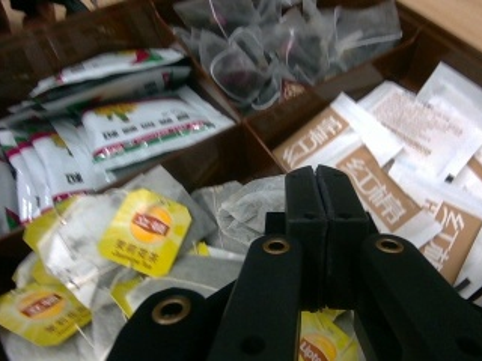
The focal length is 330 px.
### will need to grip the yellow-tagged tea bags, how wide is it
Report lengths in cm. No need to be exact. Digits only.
3

